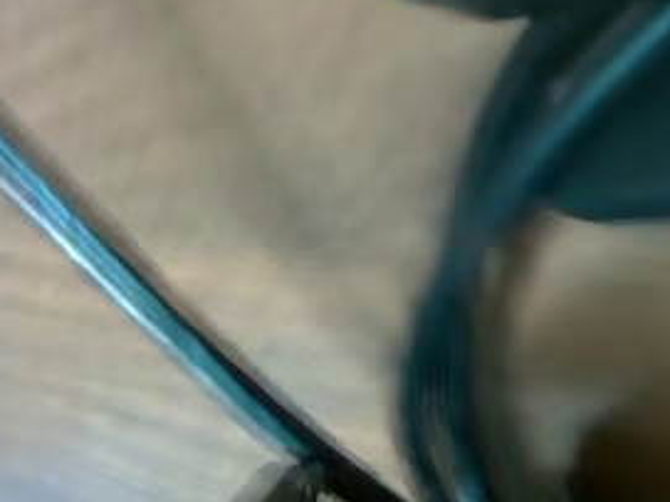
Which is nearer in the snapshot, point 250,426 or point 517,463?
point 517,463

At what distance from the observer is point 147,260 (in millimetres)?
148

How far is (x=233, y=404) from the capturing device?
0.473 feet

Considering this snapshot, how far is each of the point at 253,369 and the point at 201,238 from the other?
0.076ft

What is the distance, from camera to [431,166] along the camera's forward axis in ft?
0.31

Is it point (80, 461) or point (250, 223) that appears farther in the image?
point (80, 461)

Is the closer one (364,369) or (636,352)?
(636,352)

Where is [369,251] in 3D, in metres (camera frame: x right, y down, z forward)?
(0.005, 0.000, 0.107)

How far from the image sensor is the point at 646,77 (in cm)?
6.9

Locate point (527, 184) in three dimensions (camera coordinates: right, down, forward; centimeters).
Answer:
(2.1, -0.7, 8.4)

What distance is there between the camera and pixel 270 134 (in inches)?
4.42

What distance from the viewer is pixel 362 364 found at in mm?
116

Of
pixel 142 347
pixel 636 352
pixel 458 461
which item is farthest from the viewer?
pixel 142 347

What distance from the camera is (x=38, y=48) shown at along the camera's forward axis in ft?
0.49

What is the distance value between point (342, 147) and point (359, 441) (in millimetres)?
46

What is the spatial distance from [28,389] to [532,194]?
0.533 feet

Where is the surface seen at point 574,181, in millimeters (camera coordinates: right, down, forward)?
(24, -7, 79)

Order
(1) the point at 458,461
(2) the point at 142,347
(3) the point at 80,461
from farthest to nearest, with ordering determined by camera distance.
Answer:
(3) the point at 80,461 → (2) the point at 142,347 → (1) the point at 458,461

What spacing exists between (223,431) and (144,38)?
0.07 m

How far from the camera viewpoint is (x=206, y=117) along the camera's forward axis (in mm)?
121

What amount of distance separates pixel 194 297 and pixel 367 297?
4.2 cm

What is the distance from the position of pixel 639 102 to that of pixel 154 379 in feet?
0.38

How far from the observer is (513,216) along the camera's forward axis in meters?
0.09
